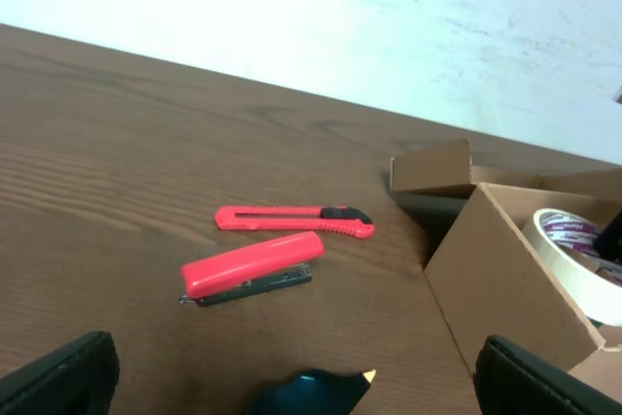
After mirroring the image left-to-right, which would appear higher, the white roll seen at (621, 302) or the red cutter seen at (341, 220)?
the red cutter
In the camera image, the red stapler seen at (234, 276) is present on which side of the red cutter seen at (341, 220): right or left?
left
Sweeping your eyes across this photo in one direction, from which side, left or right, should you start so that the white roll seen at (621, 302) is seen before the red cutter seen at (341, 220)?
right
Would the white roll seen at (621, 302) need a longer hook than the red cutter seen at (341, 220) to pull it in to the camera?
no
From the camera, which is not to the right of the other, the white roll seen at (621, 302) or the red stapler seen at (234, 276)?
the red stapler
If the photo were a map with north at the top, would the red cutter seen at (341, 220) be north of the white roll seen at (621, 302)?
yes
